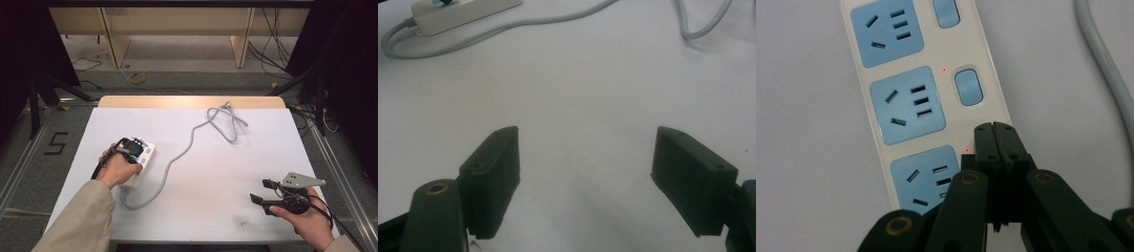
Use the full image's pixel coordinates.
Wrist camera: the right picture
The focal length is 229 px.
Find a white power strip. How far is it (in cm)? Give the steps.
Pixel: (909, 95)
Endpoints: (867, 111), (996, 75)
Span in the image = √((996 - 867)² + (111 - 75)²) = 134 px
Actual span ≈ 7.0 cm
Depth = focal length · actual span / span in the image = 229 · 7.0 / 134 = 12.0 cm
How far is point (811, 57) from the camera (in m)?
0.155
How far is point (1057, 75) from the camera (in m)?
0.142
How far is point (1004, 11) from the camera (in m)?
0.147
